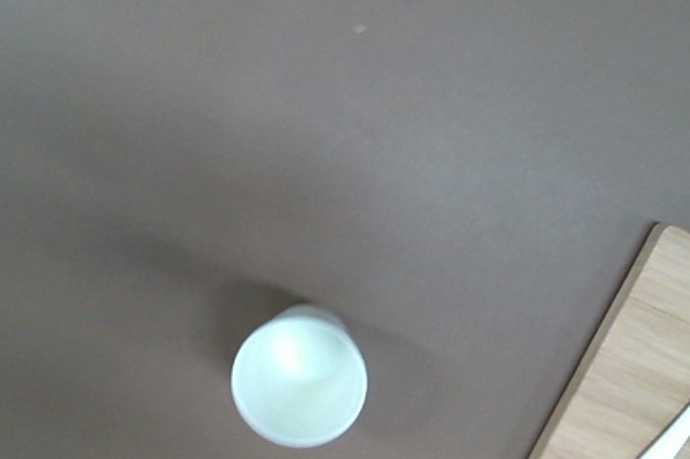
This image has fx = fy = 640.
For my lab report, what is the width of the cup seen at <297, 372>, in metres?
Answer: Around 0.082 metres, I'd say.
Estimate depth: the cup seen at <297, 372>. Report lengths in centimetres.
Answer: 43.9 centimetres.
